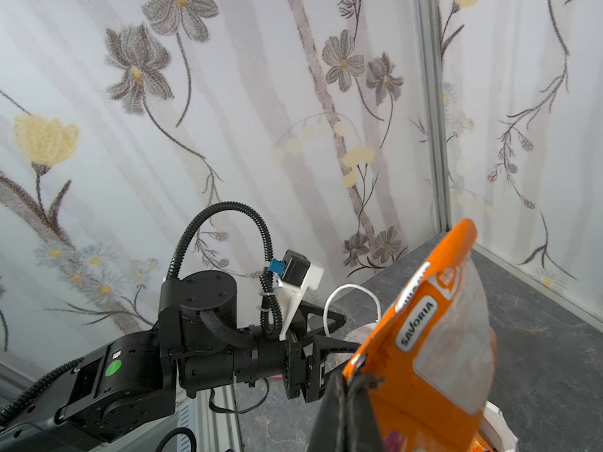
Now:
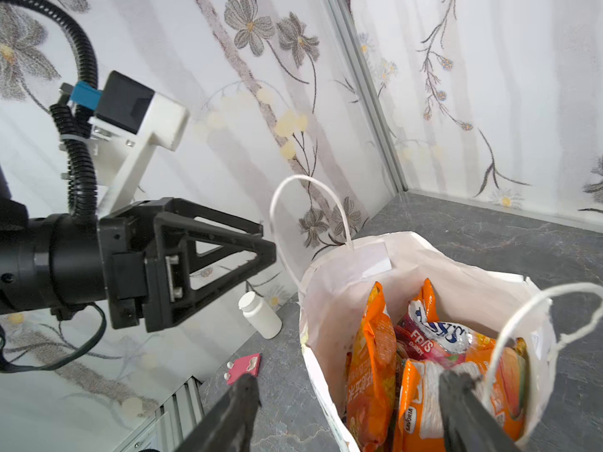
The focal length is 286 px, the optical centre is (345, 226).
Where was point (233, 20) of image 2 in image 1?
[329, 57]
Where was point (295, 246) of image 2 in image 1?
[335, 263]
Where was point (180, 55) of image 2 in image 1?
[275, 85]
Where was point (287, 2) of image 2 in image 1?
[382, 42]
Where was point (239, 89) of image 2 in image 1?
[320, 120]
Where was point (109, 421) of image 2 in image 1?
hidden
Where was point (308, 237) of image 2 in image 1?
[349, 257]
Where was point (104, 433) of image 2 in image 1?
hidden
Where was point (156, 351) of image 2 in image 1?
hidden
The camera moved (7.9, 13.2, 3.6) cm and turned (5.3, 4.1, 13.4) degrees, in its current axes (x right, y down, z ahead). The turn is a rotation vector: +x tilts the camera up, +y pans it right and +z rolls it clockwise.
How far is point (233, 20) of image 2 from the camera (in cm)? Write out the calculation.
In image 1: (329, 57)
Lens distortion: small, but non-square pixels can throw off triangulation
Depth by eye ≈ 55.6 cm
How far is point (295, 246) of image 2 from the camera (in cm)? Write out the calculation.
In image 1: (335, 263)
Lens distortion: small
Without the rotation = (335, 263) rotated by (-5.3, -4.1, -13.4) degrees = (326, 294)
Parallax in y = 294 - 246 = 48 px
Pixels from centre = 294 - 226 = 68 px
Depth = (focal length × move down - pixels from centre × move ahead) / parallax = (286 × 13.2 - 68 × 3.6) / 48 = (3775.2 - 244.8) / 48 = 3530.4 / 48 = 73.5 cm
